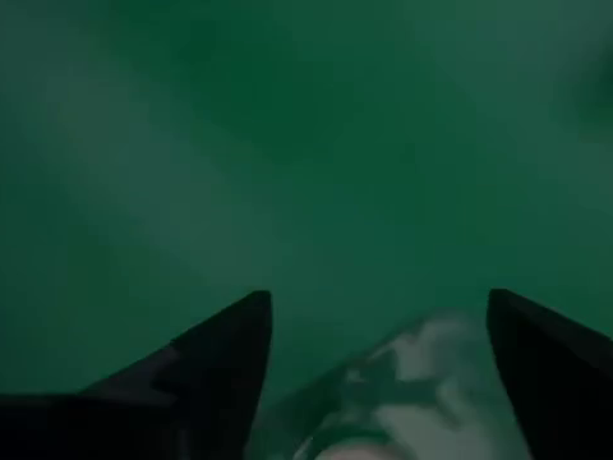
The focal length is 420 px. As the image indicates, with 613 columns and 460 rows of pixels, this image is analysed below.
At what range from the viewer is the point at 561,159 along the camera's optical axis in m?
0.327

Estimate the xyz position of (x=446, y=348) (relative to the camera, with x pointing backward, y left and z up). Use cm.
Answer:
(-30.3, -10.5, -8.8)

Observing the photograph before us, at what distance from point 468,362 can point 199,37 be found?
1.167 ft

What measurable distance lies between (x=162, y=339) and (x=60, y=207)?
0.141 meters

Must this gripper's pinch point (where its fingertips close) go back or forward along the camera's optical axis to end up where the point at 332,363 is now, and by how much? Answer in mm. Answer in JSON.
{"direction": "forward", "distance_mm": 200}

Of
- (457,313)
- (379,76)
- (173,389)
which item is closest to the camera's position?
(173,389)

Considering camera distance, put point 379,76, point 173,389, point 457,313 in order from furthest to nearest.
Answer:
point 379,76 > point 457,313 > point 173,389

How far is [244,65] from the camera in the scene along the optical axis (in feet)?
1.215

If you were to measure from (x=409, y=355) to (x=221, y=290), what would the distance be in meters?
0.151

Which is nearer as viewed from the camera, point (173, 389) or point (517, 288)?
point (173, 389)

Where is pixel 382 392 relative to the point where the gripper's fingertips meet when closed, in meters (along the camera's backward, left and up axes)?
(-0.192, -0.037, -0.100)

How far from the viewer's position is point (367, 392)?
0.301m

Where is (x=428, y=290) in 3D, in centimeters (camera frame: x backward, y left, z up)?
(-31.4, -9.4, -4.7)

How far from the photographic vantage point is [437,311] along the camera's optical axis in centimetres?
31.0

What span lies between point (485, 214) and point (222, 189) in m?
0.214

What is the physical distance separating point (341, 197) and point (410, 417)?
0.568 feet

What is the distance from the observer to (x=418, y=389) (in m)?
0.298

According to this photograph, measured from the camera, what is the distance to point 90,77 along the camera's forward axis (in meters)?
0.380

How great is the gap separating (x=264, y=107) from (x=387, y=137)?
10.8cm

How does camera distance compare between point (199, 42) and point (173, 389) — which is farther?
point (199, 42)

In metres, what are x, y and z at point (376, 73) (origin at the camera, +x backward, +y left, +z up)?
(-0.358, -0.061, 0.136)

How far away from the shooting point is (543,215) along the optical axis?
318 millimetres

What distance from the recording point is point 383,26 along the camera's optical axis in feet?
1.206

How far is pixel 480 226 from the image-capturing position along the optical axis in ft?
1.052

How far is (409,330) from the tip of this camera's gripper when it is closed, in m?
0.216

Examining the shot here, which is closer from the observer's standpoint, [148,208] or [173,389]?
[173,389]

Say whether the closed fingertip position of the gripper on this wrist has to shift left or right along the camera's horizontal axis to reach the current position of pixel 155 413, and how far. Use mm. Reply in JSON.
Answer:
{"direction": "left", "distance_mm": 37}
